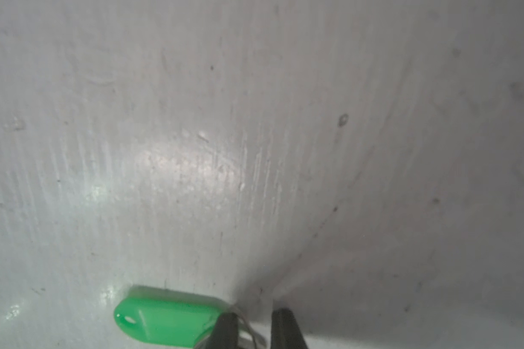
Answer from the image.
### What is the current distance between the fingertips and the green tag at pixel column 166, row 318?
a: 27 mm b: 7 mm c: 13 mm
a

